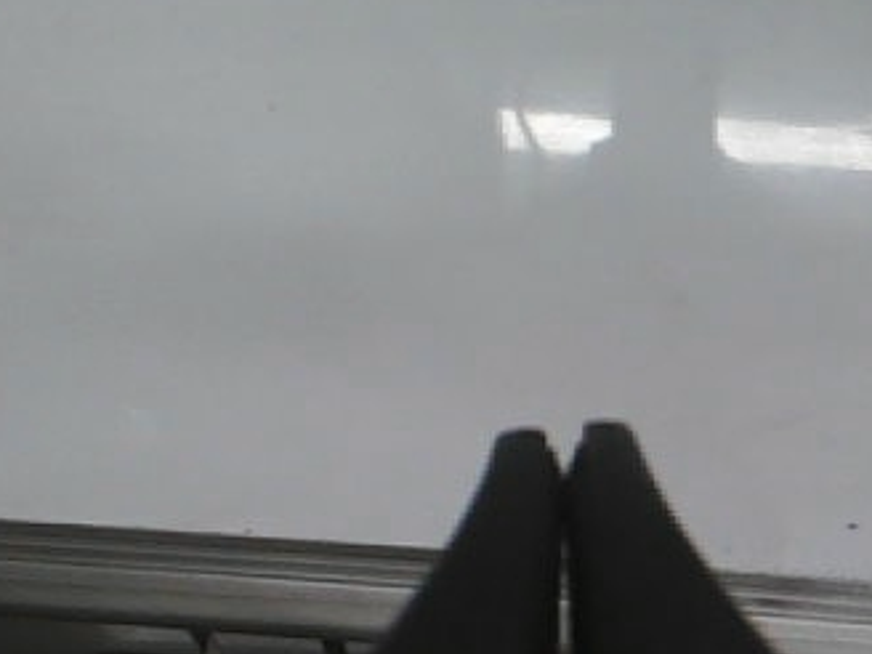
Input: What is the separation between the fingertips and the whiteboard at (328, 22)?
Output: That's about 16.4 cm.
